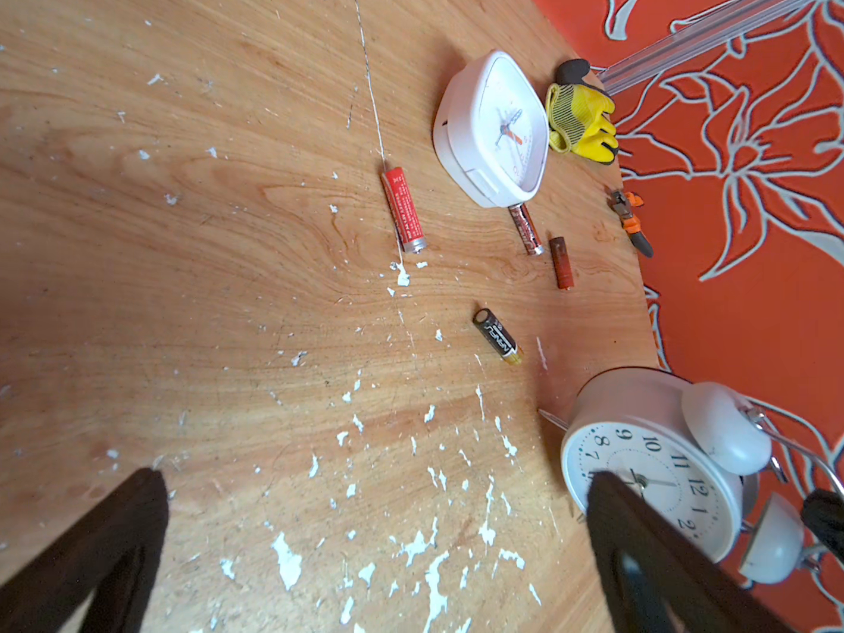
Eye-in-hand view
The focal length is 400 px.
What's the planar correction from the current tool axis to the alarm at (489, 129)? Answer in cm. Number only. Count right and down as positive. (+7.2, -4.0)
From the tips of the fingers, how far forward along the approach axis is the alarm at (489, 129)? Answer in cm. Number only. 23.2
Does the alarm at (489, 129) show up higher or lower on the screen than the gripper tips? higher
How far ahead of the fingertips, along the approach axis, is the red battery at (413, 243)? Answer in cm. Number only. 15.5
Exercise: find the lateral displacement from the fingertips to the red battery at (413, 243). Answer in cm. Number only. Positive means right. +1.6
